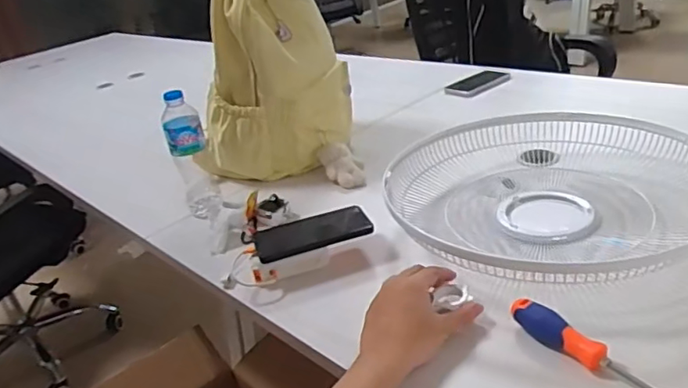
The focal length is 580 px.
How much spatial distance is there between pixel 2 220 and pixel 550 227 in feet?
4.797

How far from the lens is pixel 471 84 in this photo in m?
1.470

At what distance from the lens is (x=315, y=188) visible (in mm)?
1078

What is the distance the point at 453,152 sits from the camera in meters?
1.023

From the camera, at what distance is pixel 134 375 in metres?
1.010

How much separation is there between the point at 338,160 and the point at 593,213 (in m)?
0.451

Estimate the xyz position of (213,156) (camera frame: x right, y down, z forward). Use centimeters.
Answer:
(-25.5, -7.4, 112.9)

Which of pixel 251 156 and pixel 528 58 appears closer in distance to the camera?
pixel 251 156

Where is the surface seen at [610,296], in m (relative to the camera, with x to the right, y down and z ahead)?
(0.311, 0.119, 0.677)

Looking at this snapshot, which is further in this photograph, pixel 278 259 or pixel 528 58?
pixel 528 58

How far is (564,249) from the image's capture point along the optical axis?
78.6 cm

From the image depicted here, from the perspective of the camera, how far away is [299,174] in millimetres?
1146

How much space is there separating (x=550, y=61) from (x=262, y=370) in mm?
1608

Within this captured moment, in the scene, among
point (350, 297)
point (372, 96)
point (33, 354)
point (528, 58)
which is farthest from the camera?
point (528, 58)

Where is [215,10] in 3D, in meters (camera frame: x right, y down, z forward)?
(-0.230, -0.327, 1.035)

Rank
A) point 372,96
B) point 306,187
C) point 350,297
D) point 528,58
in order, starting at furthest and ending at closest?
point 528,58
point 372,96
point 306,187
point 350,297

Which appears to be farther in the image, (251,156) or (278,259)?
(251,156)

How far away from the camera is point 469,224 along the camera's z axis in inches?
34.33

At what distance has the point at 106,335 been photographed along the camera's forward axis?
2112 millimetres

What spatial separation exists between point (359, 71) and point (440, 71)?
0.255 m

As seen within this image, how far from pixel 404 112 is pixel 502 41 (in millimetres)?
962

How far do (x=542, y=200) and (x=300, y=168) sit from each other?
47.1 cm

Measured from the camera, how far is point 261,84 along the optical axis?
1042 mm
